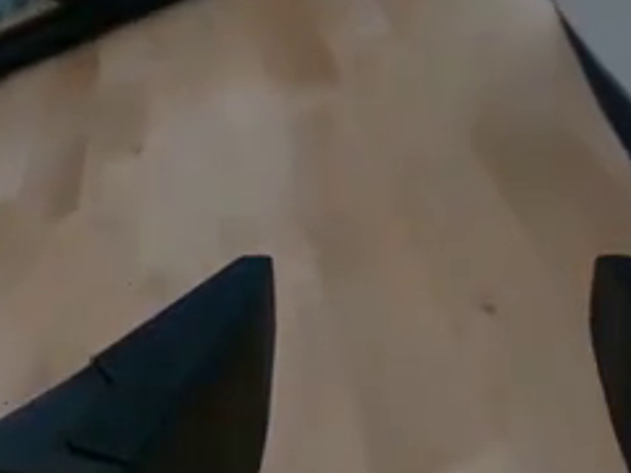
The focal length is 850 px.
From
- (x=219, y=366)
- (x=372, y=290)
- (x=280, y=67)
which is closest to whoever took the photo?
(x=219, y=366)

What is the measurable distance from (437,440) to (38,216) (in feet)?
1.047

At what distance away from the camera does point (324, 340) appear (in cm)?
34.3

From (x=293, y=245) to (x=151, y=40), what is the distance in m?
0.354

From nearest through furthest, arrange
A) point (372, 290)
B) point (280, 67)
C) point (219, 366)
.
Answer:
point (219, 366) < point (372, 290) < point (280, 67)

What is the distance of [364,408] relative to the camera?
0.309 m

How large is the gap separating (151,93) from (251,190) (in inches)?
7.36

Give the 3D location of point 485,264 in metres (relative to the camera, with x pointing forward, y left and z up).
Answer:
(0.341, -0.068, -0.010)

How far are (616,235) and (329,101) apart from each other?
215 millimetres

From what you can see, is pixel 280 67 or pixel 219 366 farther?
pixel 280 67

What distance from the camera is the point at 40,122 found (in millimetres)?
634

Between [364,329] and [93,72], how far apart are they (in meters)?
0.422

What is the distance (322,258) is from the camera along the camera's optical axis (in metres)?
0.383

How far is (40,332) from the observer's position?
16.61 inches

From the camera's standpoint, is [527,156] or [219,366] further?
[527,156]

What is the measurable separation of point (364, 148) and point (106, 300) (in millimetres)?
148

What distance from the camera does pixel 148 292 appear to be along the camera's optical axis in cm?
41.4

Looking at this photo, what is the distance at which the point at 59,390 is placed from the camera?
72 mm

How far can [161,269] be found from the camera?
0.423 metres

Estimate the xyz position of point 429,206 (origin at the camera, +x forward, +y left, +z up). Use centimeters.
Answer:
(38.2, -5.1, 1.4)

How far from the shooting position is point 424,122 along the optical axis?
439 millimetres

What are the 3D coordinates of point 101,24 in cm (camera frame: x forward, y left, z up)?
(74.0, 18.7, 18.6)
